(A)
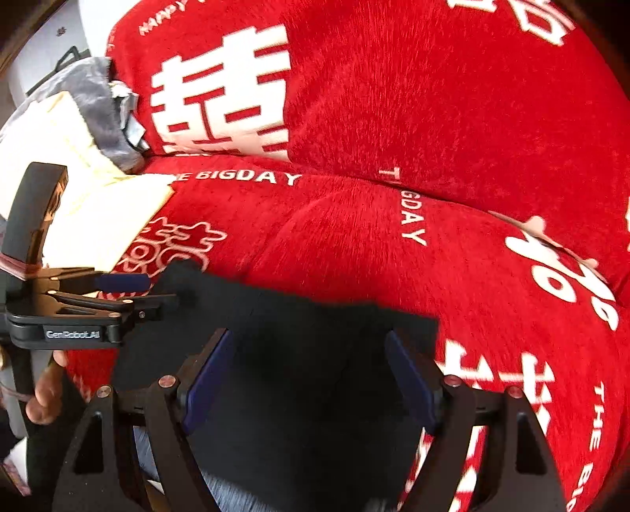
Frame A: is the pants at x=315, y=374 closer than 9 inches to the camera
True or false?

True

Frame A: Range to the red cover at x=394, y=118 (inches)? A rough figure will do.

10 inches

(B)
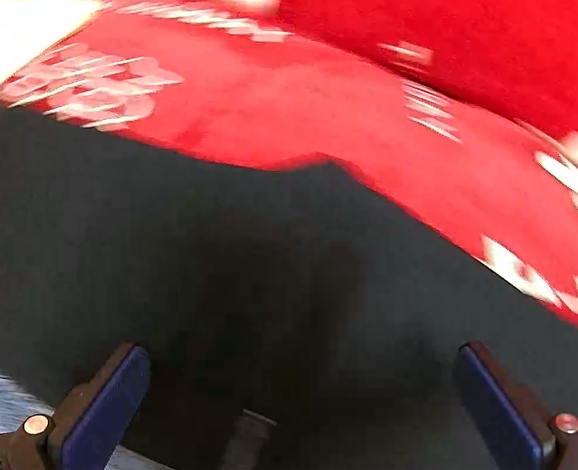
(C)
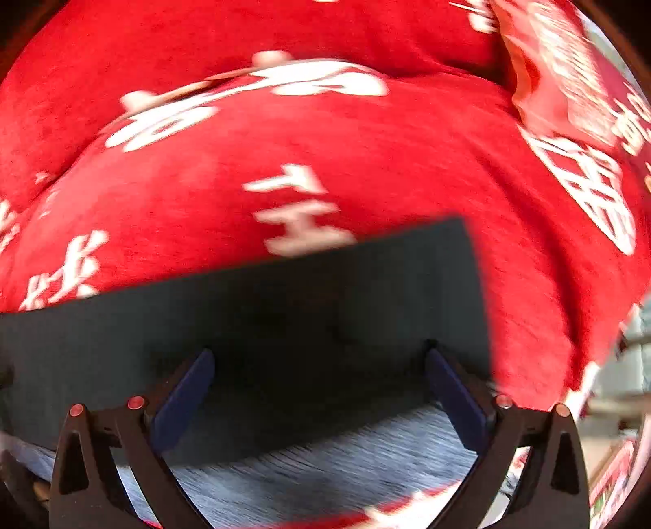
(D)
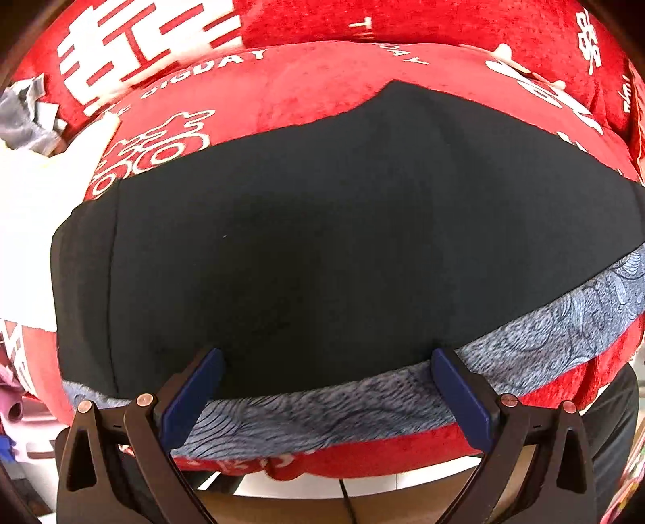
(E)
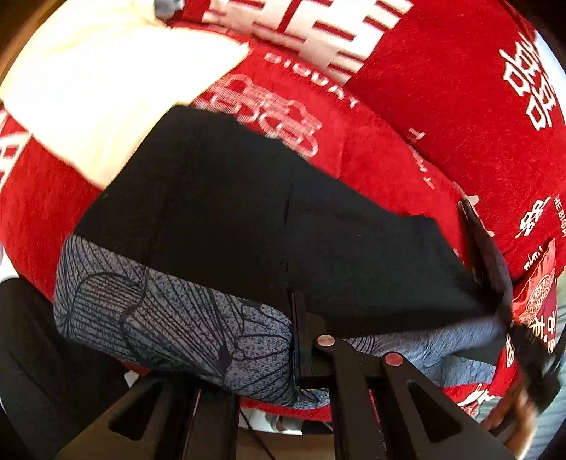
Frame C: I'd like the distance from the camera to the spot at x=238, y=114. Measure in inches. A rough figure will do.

8 inches

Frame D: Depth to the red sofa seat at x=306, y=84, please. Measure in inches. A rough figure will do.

8 inches

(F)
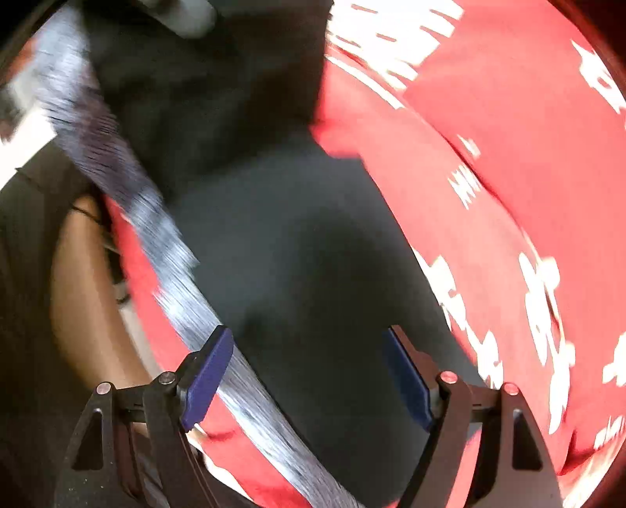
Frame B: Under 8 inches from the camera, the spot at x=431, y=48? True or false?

False

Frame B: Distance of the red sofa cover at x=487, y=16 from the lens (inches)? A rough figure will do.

12 inches

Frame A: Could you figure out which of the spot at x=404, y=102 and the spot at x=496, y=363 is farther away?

The spot at x=404, y=102

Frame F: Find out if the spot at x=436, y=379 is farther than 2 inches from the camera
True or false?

True

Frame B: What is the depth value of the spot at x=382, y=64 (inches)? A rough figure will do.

16 inches

